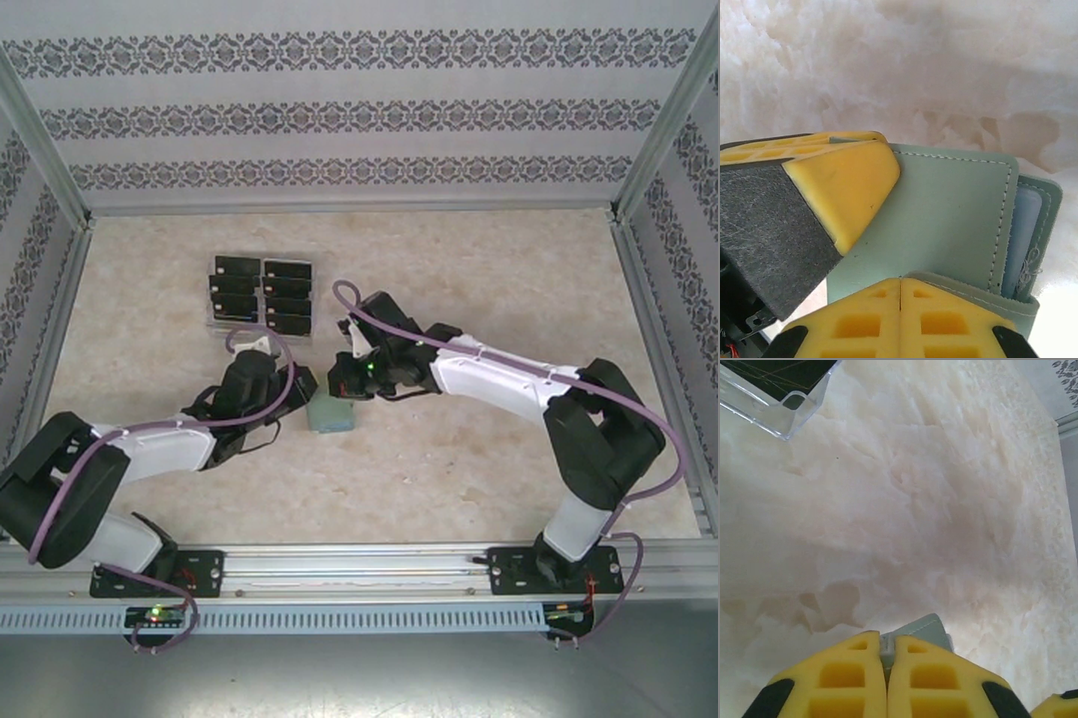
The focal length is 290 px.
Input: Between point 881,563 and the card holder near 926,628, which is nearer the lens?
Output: The card holder near 926,628
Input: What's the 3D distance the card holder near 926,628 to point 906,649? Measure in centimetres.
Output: 4.5 cm
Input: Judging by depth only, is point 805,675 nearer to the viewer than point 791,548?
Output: Yes
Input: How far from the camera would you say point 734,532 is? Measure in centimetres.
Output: 12.9 cm
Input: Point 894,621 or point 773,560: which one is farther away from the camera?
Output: Point 894,621
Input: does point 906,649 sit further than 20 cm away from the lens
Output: No
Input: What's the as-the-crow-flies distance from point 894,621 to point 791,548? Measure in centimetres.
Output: 8.6 cm
